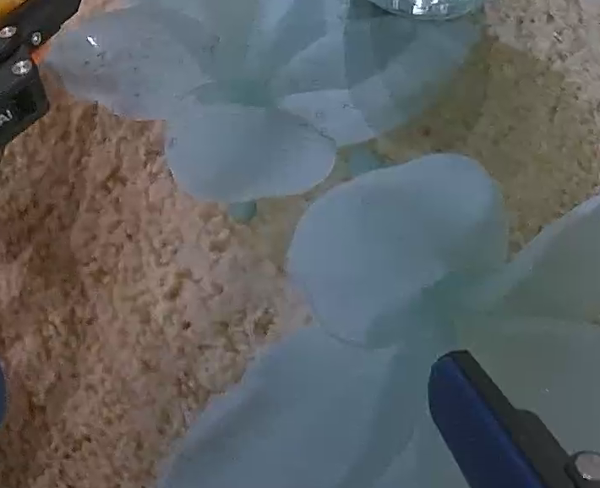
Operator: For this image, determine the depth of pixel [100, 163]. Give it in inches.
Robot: around 8.4 inches
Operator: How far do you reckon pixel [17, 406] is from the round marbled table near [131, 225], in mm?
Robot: around 101 millimetres
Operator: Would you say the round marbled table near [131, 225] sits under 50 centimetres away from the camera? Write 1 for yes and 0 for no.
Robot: 1
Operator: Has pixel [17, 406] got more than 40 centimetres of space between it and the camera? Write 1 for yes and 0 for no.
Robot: 0
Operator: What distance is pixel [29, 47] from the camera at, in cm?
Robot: around 15.7 centimetres
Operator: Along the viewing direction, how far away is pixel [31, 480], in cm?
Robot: around 19.8 centimetres
